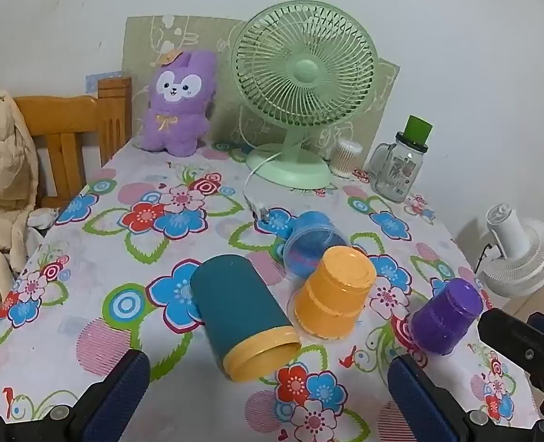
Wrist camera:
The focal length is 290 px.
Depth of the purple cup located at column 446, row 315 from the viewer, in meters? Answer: 0.253
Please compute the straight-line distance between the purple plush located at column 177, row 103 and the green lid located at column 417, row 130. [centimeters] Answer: 46.6
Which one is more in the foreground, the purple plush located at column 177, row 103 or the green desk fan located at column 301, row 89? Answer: green desk fan
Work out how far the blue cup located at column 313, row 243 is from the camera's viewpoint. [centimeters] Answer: 32.3
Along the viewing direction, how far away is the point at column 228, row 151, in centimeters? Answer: 60.1
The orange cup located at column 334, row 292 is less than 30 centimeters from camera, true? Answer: Yes.
